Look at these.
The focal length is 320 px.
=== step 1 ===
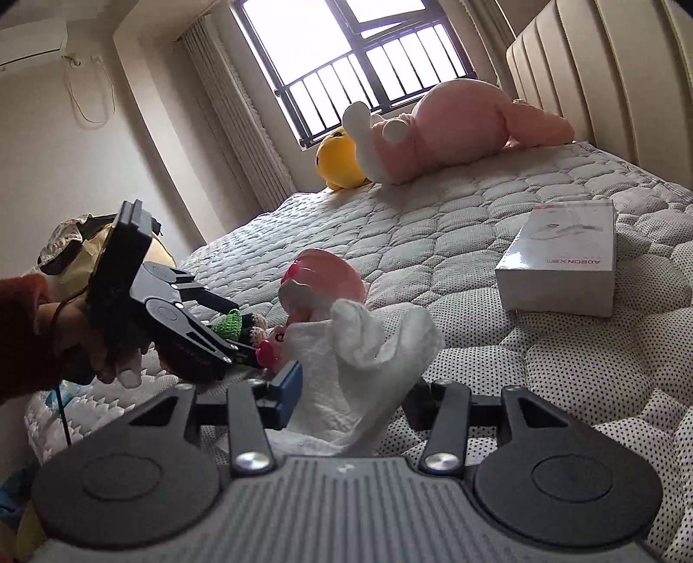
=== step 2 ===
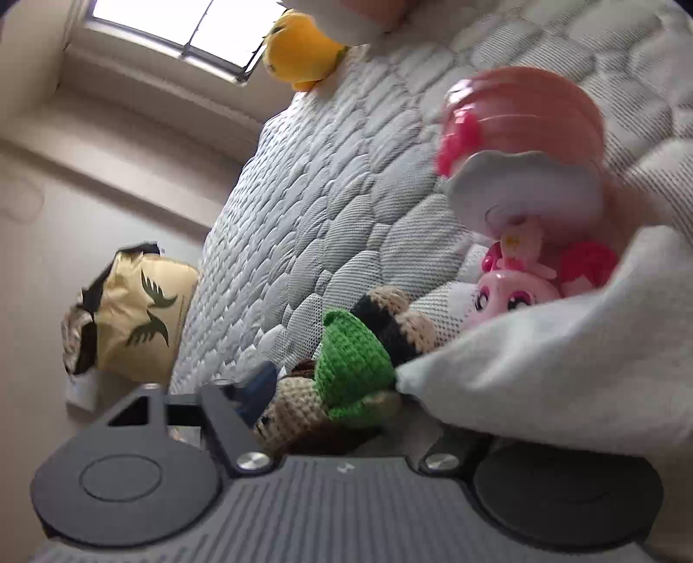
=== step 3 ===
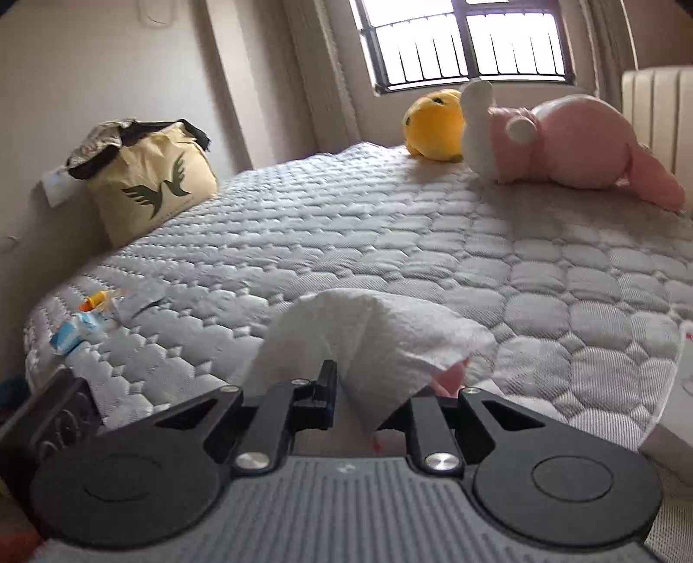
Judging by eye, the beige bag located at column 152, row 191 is 0.98 metres from the camera.
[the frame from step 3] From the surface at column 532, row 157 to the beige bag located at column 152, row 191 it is 1.17 metres.
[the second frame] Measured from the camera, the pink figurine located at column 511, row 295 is 0.10 metres away.
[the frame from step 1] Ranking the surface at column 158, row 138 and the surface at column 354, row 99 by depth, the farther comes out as the surface at column 354, row 99.
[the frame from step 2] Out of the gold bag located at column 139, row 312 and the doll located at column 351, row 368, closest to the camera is the doll.
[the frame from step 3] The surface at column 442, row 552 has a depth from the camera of 0.03 metres.
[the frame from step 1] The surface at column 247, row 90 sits 2.02 metres from the camera.
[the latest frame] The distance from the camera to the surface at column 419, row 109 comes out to 0.77 metres.
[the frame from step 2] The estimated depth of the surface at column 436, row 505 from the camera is 0.05 metres.
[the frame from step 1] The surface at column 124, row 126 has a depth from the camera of 1.48 metres.
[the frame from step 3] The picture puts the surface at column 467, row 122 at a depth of 0.57 metres.
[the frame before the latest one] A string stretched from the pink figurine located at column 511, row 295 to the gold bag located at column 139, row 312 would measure 1.17 metres.
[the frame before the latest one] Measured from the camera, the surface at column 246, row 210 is 0.80 metres away.
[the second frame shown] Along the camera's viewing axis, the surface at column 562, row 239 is 0.10 metres out.
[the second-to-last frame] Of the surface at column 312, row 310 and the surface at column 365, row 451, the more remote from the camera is the surface at column 312, row 310.
